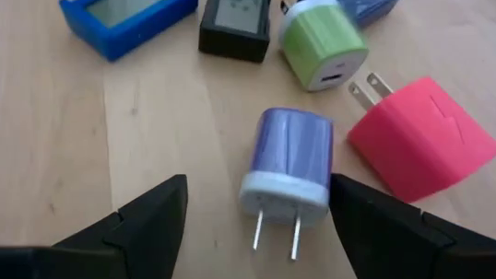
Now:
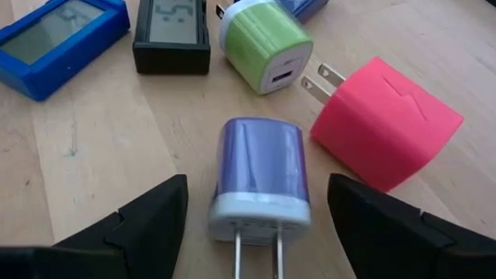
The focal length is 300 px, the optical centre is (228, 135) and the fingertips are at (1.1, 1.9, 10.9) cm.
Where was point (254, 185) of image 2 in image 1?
[281, 168]
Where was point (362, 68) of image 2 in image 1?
[411, 84]
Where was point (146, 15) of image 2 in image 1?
out of view
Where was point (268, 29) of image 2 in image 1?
[328, 32]
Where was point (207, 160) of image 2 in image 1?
[247, 140]
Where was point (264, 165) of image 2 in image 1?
[293, 152]
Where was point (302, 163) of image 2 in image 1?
[330, 156]
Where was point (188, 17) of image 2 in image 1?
[253, 6]
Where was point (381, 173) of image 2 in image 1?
[408, 184]
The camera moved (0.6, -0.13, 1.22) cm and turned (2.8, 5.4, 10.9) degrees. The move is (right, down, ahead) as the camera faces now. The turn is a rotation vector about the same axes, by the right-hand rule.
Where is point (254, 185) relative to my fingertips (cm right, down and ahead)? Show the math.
In image 1: (281, 168)
Lens distortion: small
Without the rotation = (281, 168) rotated by (-2.8, -5.4, -10.9) degrees = (259, 174)
Parallax in y = 174 − 185 = -11 px
Pixels from centre = 174 − 135 = 39 px
Depth = (focal length × move down − pixels from centre × move ahead) ÷ parallax = (300 × (-0.13) − 39 × 1.22) ÷ (-11) = (-39 − 47.58) ÷ (-11) = -86.58 ÷ (-11) = 7.9 cm
Right of the camera = (x − centre x) × depth ÷ focal length = (254 − 228) × 7.9 ÷ 300 = 0.7 cm
Down from the camera = (y − centre y) × depth ÷ focal length = (185 − 135) × 7.9 ÷ 300 = 1.3 cm
From the fingertips = (right, down, depth) − fingertips = (0.7, 1.3, 7.9) − (1.1, 1.9, 10.9) = (-0.4, -0.6, -3.0) cm
If I closed now, would that point be between the fingertips? maybe
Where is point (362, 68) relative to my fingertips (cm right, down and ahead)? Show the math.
In image 1: (411, 84)
Lens distortion: small
Without the rotation = (411, 84) rotated by (-2.8, -5.4, -10.9) degrees = (362, 72)
Parallax in y = 72 − 68 = 4 px, too small to triangulate
Depth ≈ 11.0 cm
Right of the camera = (x − centre x) × depth ÷ focal length = (362 − 228) × 11.0 ÷ 300 = 4.9 cm
Down from the camera = (y − centre y) × depth ÷ focal length = (68 − 135) × 11.0 ÷ 300 = -2.5 cm
From the fingertips = (right, down, depth) − fingertips = (4.9, -2.5, 11.0) − (1.1, 1.9, 10.9) = (3.8, -4.4, 0.1) cm
If I closed now, would that point be between the fingertips? no
